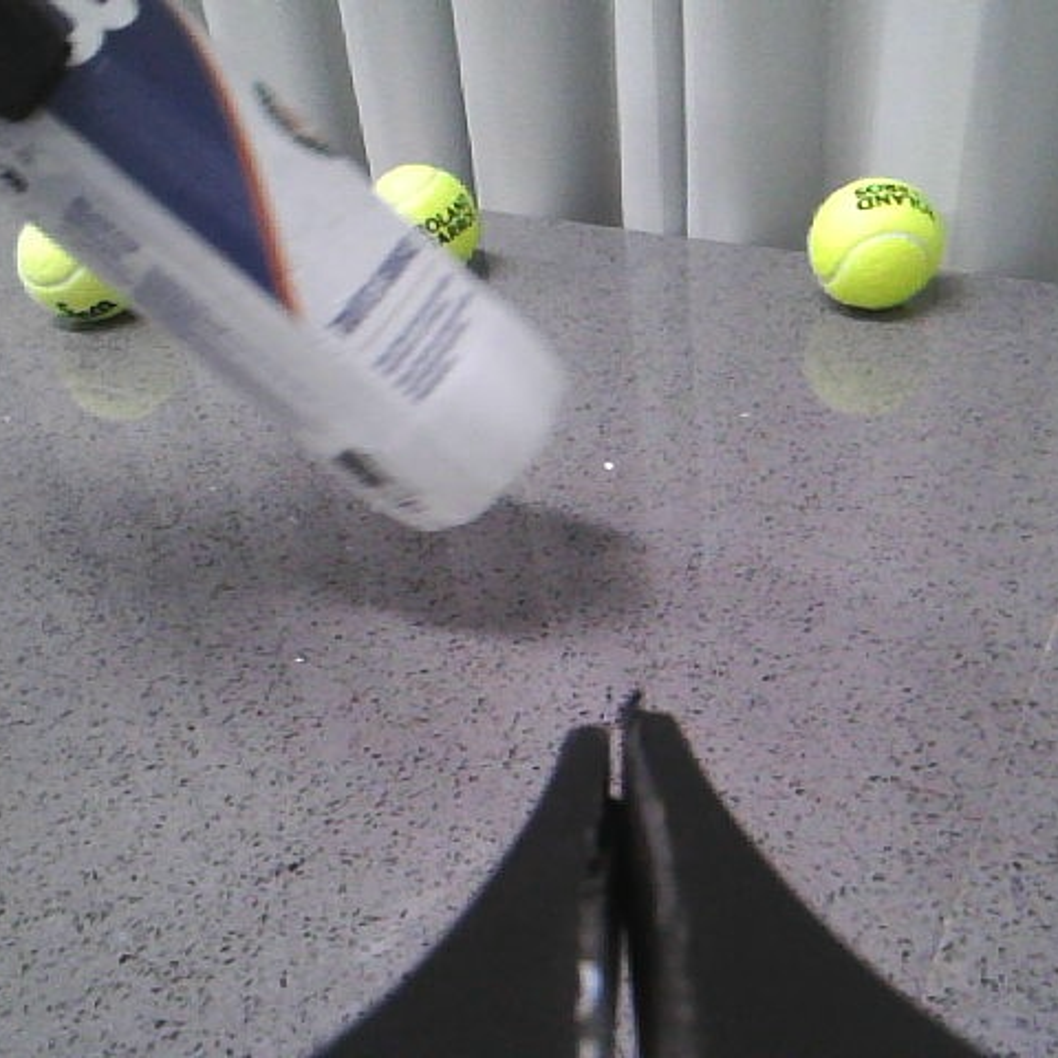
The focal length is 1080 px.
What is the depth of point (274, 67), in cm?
81.0
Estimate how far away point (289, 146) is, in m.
0.29
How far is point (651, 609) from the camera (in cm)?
39.0
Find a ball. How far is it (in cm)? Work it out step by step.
Pixel: (878, 232)
Edge pixels: (829, 197), (921, 289)
Size in the image = √((921 − 829)² + (289 − 197)²) = 130 px
Actual size ≈ 6.8 cm
Distance from the camera = focal length × actual size / size in the image = 1080 × 6.8 / 130 = 56.5 cm
